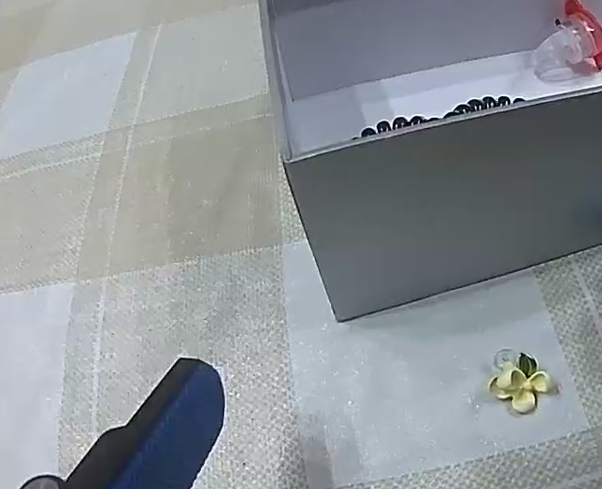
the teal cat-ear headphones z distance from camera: Can't see any teal cat-ear headphones
